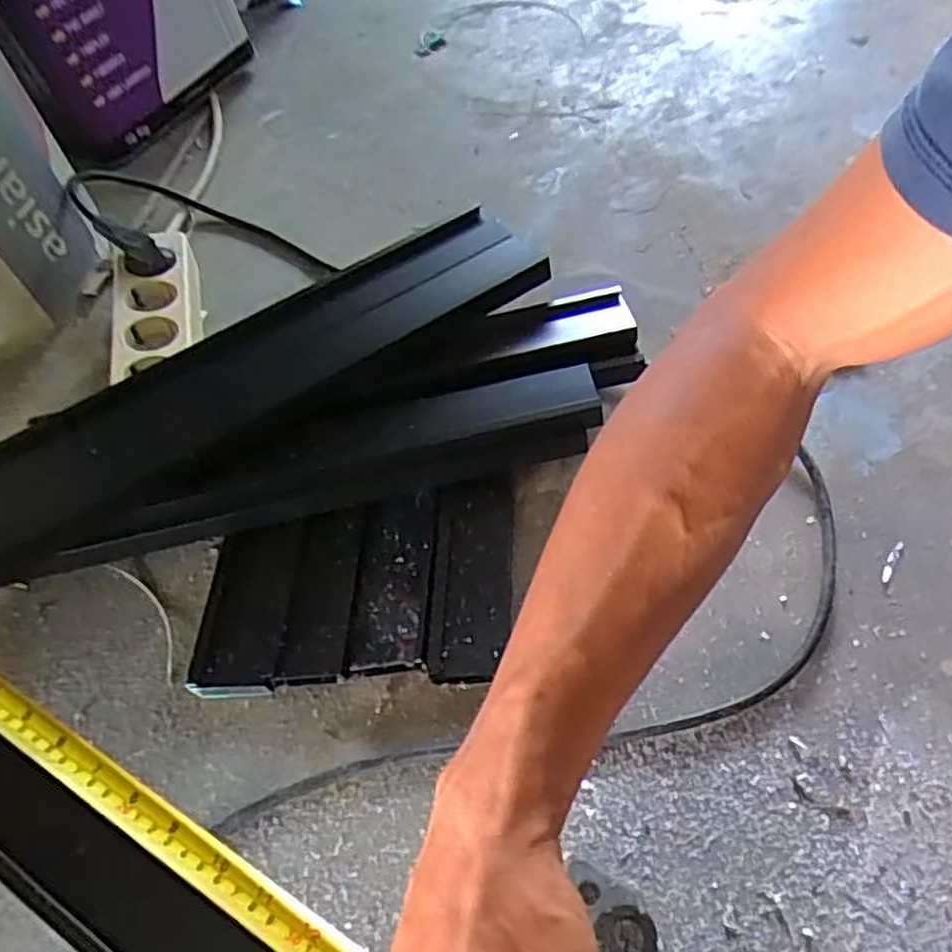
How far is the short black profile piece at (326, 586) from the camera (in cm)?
48.7
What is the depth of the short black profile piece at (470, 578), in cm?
48.7
